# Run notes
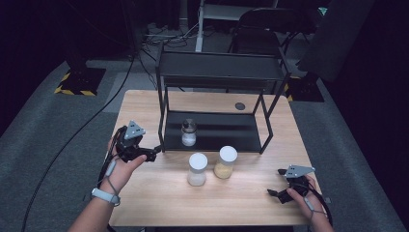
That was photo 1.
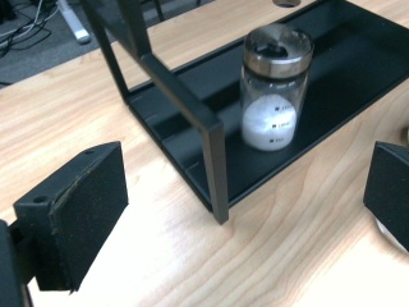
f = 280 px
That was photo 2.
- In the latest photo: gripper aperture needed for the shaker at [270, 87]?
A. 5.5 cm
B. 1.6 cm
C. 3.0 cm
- A
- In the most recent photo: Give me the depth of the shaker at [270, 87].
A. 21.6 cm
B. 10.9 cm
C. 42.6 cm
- A
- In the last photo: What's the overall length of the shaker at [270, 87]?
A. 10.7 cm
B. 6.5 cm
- A
